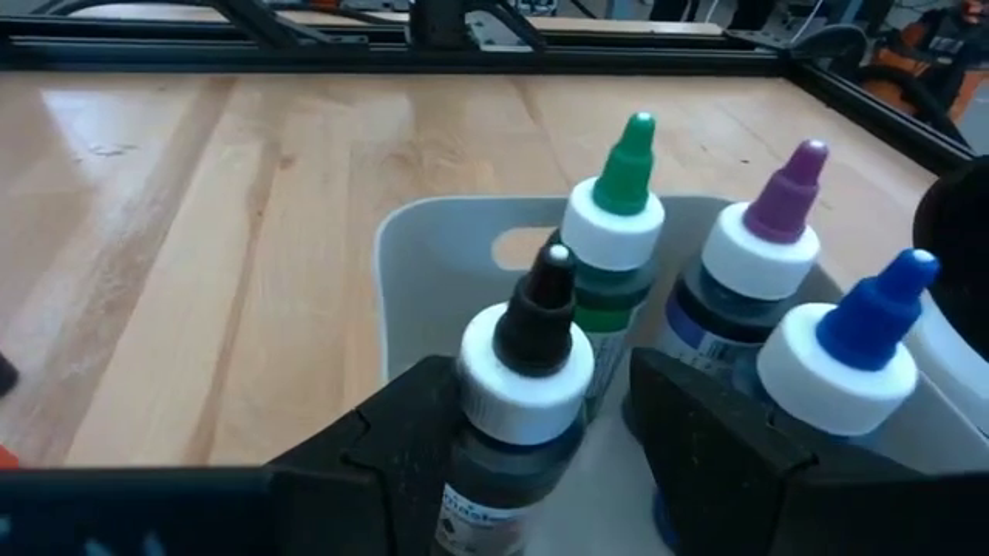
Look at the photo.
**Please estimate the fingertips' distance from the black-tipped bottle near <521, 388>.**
1.8 centimetres

